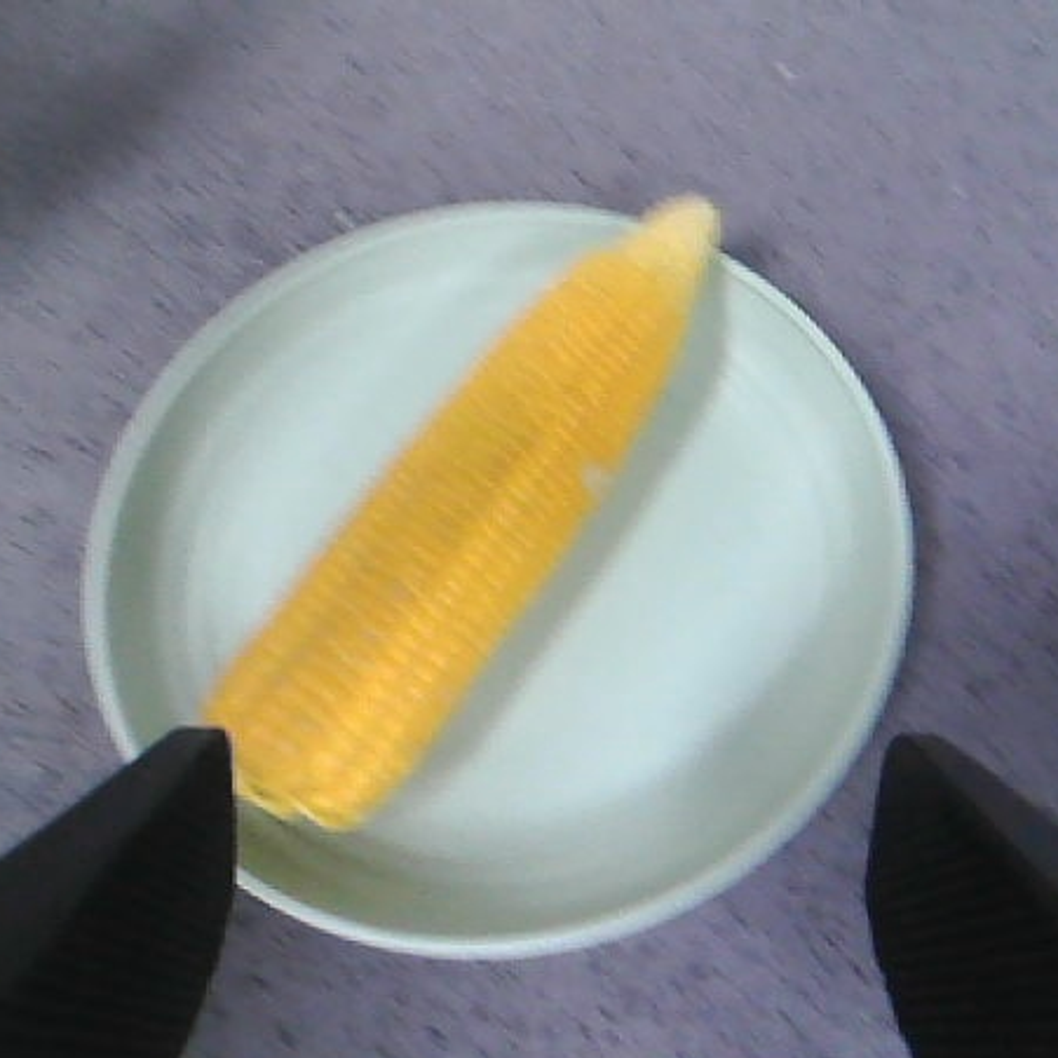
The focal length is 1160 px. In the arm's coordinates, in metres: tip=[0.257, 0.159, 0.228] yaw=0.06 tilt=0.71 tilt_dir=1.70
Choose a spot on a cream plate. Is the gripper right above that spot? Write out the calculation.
Cream plate: pixel (690, 686)
Going straight down, the gripper lands at: (590, 877)
Error right in the picture ≈ 0.025 m
Error up in the picture ≈ 0.046 m
Picture right, in the arm's axes = (cos(yaw), sin(yaw)) = (cos(0.06), sin(0.06)) = (0.998, 0.060)
Picture up, in the arm's axes = (-sin(yaw), cos(yaw)) = (-0.060, 0.998)
Move = error right * picture right + error up * picture up = 0.025 * (0.998, 0.060) + 0.046 * (-0.060, 0.998) = (0.022, 0.047) m
Target = tip + move = (0.257, 0.159) + (0.022, 0.047) = (0.279, 0.206) m
Length of the move = sqrt(0.022^2 + 0.047^2) = 0.052 m
Lined up (within 0.02 m)? 0.052 >= 0.02, so no
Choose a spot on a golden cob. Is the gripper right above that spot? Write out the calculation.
Golden cob: pixel (336, 697)
Going straight down, the gripper lands at: (590, 877)
Error right in the picture ≈ -0.052 m
Error up in the picture ≈ 0.034 m
Picture right, in the arm's axes = (cos(yaw), sin(yaw)) = (cos(0.06), sin(0.06)) = (0.998, 0.060)
Picture up, in the arm's axes = (-sin(yaw), cos(yaw)) = (-0.060, 0.998)
Move = error right * picture right + error up * picture up = -0.052 * (0.998, 0.060) + 0.034 * (-0.060, 0.998) = (-0.054, 0.031) m
Target = tip + move = (0.257, 0.159) + (-0.054, 0.031) = (0.203, 0.190) m
Length of the move = sqrt((-0.054)^2 + 0.031^2) = 0.062 m
Lined up (within 0.02 m)? 0.062 >= 0.02, so no
